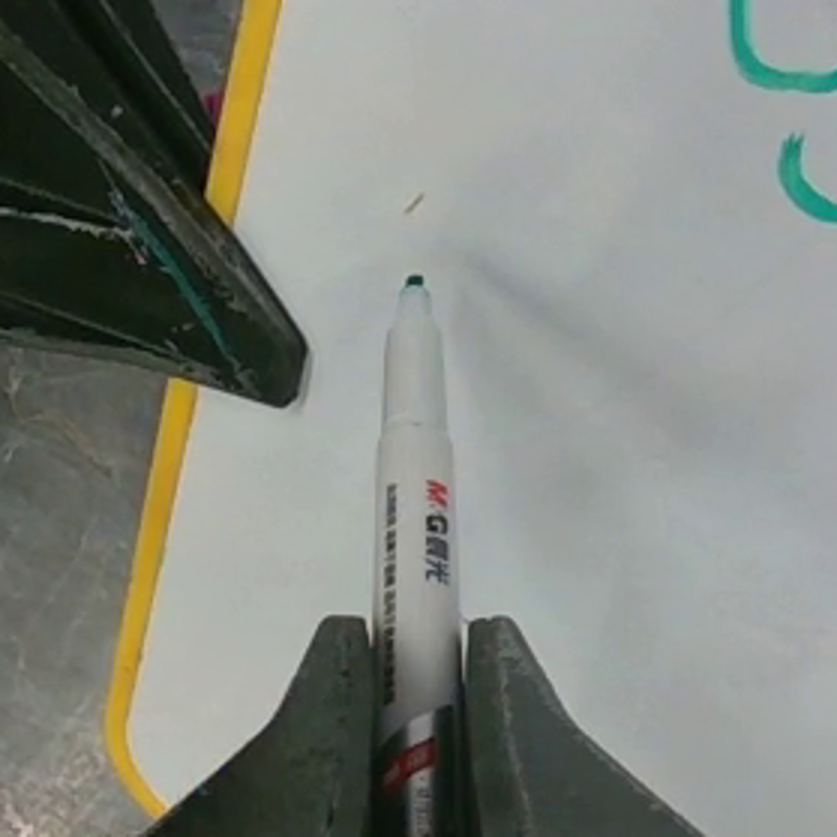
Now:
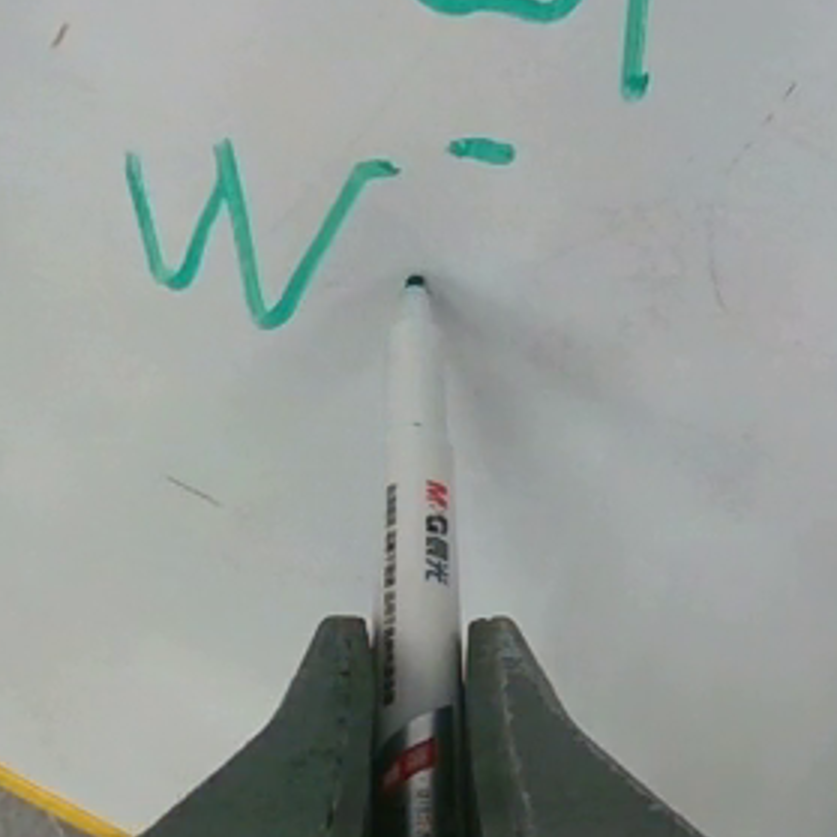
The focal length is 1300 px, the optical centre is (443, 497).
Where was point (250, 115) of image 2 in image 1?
[601, 294]
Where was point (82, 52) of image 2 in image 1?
[435, 227]
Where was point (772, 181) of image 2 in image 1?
out of view
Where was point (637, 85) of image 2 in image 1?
out of view
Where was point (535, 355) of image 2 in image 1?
out of view
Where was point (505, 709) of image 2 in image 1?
on the gripper
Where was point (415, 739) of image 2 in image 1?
on the gripper
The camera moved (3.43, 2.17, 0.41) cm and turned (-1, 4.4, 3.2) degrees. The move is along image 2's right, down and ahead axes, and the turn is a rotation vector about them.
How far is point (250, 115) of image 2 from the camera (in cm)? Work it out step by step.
Same point in image 1: (601, 294)
Lens distortion: small
Without the rotation = (601, 294) rotated by (1, -4.4, -3.2) degrees = (489, 266)
Shift in x = 489 − 250 = 239 px
Pixels from centre = 489 − 443 = 46 px
Depth = (focal length × move right − pixels from centre × move ahead) ÷ shift = (1300 × 3.43 − 46 × 0.41) ÷ 239 = (4459 − 18.86) ÷ 239 = 4440.14 ÷ 239 = 18.6 cm
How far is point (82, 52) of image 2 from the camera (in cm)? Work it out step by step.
Same point in image 1: (435, 227)
Lens distortion: small
Without the rotation = (435, 227) rotated by (1, -4.4, -3.2) degrees = (319, 206)
Shift in x = 319 − 82 = 237 px
Pixels from centre = 319 − 443 = -124 px
Depth = (focal length × move right − pixels from centre × move ahead) ÷ shift = (1300 × 3.43 − (-124) × 0.41) ÷ 237 = (4459 − (-50.84)) ÷ 237 = 4509.84 ÷ 237 = 19.0 cm
